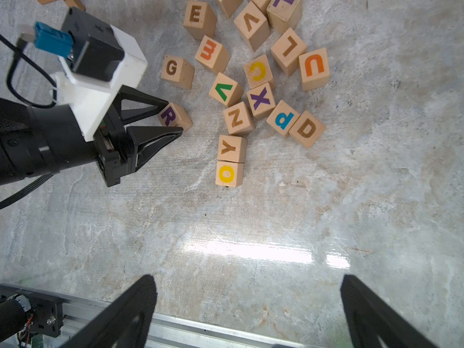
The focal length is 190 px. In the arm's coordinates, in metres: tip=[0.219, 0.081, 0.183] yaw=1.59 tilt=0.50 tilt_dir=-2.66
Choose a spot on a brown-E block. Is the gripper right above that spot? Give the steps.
Brown-E block: pixel (201, 19)
Going straight down, the gripper lands at: (285, 211)
Offset right in the picture: about -0.104 m
Offset up in the picture: about 0.230 m
Picture right, in the arm's axes = (cos(yaw), sin(yaw)) = (cos(1.59), sin(1.59)) = (-0.019, 1.000)
Picture up, in the arm's axes = (-sin(yaw), cos(yaw)) = (-1.000, -0.019)
Move = offset right * picture right + offset up * picture up = -0.104 * (-0.019, 1.000) + 0.230 * (-1.000, -0.019) = (-0.228, -0.108) m
Goal = tip + move = (0.219, 0.081) + (-0.228, -0.108) = (-0.009, -0.027) m
Length of the move = sqrt((-0.228)^2 + (-0.108)^2) = 0.252 m
Lined up (within 0.02 m)? 0.252 >= 0.02, so no
